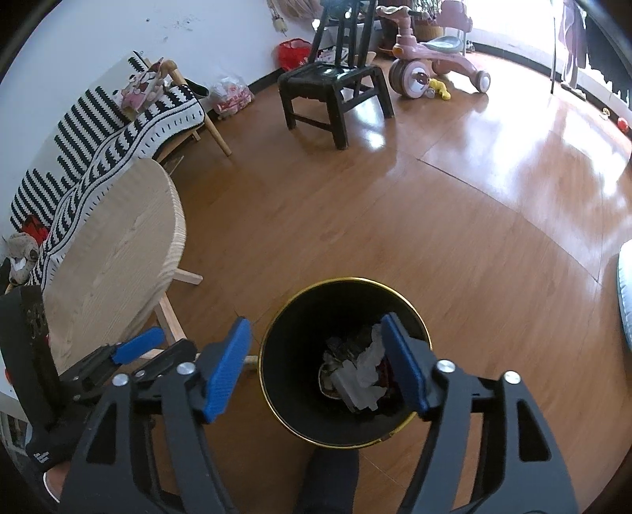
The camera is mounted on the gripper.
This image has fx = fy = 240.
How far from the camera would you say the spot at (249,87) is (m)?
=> Close to 1.584 m.
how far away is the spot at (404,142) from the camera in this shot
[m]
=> Around 0.848 m.
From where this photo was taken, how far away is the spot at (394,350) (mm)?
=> It's roughly 93 mm from the lens.
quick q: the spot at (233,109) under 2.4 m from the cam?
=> yes
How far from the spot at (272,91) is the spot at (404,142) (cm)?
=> roughly 130.6 cm
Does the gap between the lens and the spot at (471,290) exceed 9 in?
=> yes
